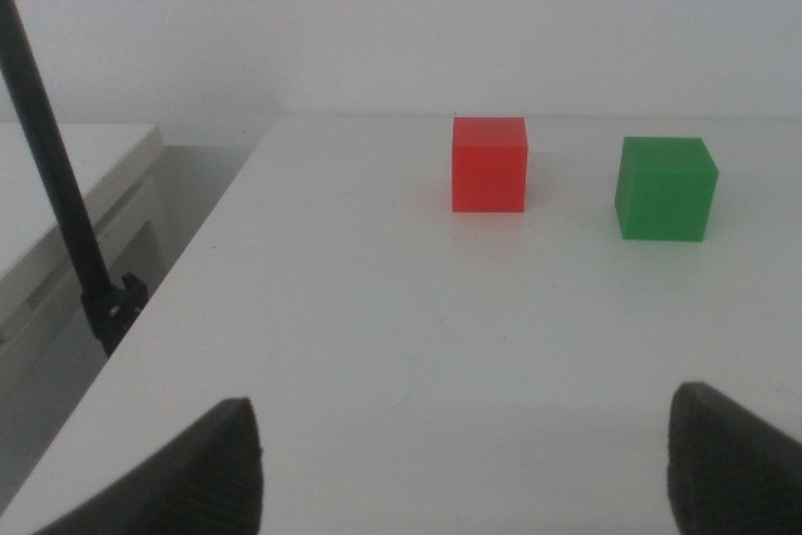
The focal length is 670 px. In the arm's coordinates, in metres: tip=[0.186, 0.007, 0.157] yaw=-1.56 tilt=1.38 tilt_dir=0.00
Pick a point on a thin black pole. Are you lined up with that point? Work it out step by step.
Thin black pole: pixel (55, 193)
Spot straight below the gripper: below the image
Error right in the image ≈ -0.250 m
Error up in the image ≈ 0.308 m
Image right, in the arm's axes = (cos(yaw), sin(yaw)) = (cos(-1.56), sin(-1.56)) = (0.011, -1.000)
Image up, in the arm's axes = (-sin(yaw), cos(yaw)) = (1.000, 0.011)
Move = error right · image right + error up · image up = -0.250 · (0.011, -1.000) + 0.308 · (1.000, 0.011) = (0.305, 0.253) m
Target = tip + move = (0.186, 0.007) + (0.305, 0.253) = (0.491, 0.260) m
Length of the move = √(0.305² + 0.253²) = 0.396 m
Lined up (within 0.02 m)? 0.396 ≥ 0.02, so no
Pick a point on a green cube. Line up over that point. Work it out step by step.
Green cube: pixel (667, 187)
Spot straight below the gripper: below the image
Error right in the image ≈ 0.133 m
Error up in the image ≈ 0.289 m
Image right, in the arm's axes = (cos(yaw), sin(yaw)) = (cos(-1.56), sin(-1.56)) = (0.011, -1.000)
Image up, in the arm's axes = (-sin(yaw), cos(yaw)) = (1.000, 0.011)
Move = error right · image right + error up · image up = 0.133 · (0.011, -1.000) + 0.289 · (1.000, 0.011) = (0.290, -0.130) m
Target = tip + move = (0.186, 0.007) + (0.290, -0.130) = (0.476, -0.123) m
Length of the move = √(0.290² + (-0.130)²) = 0.318 m
Lined up before moving (within 0.02 m)? 0.318 ≥ 0.02, so no
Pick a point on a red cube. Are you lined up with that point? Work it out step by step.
Red cube: pixel (490, 164)
Spot straight below the gripper: below the image
Error right in the image ≈ 0.028 m
Error up in the image ≈ 0.335 m
Image right, in the arm's axes = (cos(yaw), sin(yaw)) = (cos(-1.56), sin(-1.56)) = (0.011, -1.000)
Image up, in the arm's axes = (-sin(yaw), cos(yaw)) = (1.000, 0.011)
Move = error right · image right + error up · image up = 0.028 · (0.011, -1.000) + 0.335 · (1.000, 0.011) = (0.335, -0.024) m
Target = tip + move = (0.186, 0.007) + (0.335, -0.024) = (0.521, -0.017) m
Length of the move = √(0.335² + (-0.024)²) = 0.336 m
Lined up (within 0.02 m)? 0.336 ≥ 0.02, so no
